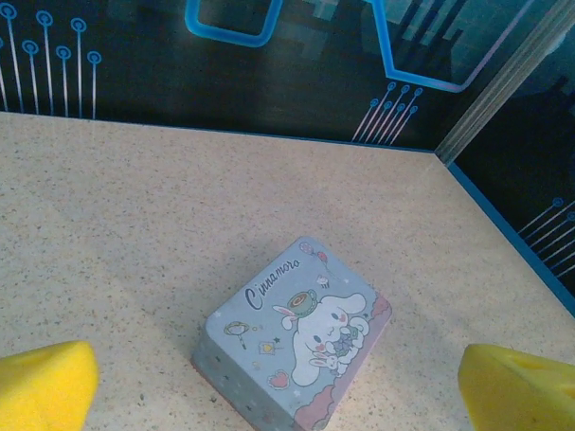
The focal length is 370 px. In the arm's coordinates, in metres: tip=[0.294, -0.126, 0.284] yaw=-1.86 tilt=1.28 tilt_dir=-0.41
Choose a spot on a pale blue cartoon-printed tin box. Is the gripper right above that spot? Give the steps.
Pale blue cartoon-printed tin box: pixel (283, 350)
Spot straight below the gripper: below the image
Gap right in the image ≈ 0.080 m
Gap up in the image ≈ 0.109 m
Image right, in the arm's axes = (cos(yaw), sin(yaw)) = (cos(-1.86), sin(-1.86)) = (-0.285, -0.958)
Image up, in the arm's axes = (-sin(yaw), cos(yaw)) = (0.958, -0.285)
Move = gap right · image right + gap up · image up = 0.080 · (-0.285, -0.958) + 0.109 · (0.958, -0.285) = (0.082, -0.108) m
New position = tip + move = (0.294, -0.126) + (0.082, -0.108) = (0.376, -0.234) m
Distance to move = √(0.082² + (-0.108)²) = 0.136 m
Lined up (within 0.02 m)? 0.136 ≥ 0.02, so no
